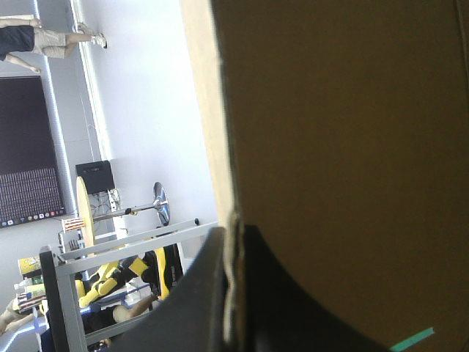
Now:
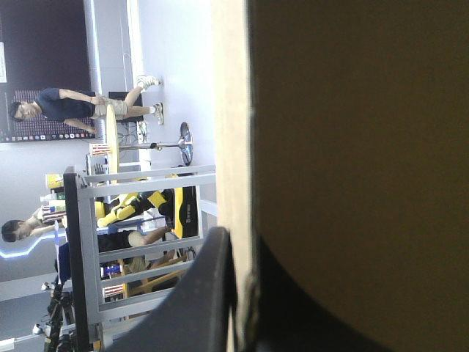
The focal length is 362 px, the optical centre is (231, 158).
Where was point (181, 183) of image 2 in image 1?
[161, 243]
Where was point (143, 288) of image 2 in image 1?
out of view
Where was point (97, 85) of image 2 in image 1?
[63, 160]
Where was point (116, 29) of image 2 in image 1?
[77, 104]
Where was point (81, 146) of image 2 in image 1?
[53, 224]
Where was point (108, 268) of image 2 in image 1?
[96, 351]
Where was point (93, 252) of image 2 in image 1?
[79, 334]
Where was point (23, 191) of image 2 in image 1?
out of view
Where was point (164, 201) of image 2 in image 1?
[146, 267]
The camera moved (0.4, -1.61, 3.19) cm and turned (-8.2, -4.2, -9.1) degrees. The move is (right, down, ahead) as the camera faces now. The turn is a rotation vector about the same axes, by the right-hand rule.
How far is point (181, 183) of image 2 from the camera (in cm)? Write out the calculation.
In image 1: (161, 243)
Lens distortion: small
Without the rotation = (161, 243) rotated by (8.2, 4.2, 9.1) degrees = (181, 180)
Disparity in y = 180 − 183 = -3 px, too small to triangulate
Estimated depth ≈ 167.6 cm
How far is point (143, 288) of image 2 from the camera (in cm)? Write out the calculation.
In image 1: out of view, so can't triangulate
Estimated depth ≈ 315.3 cm
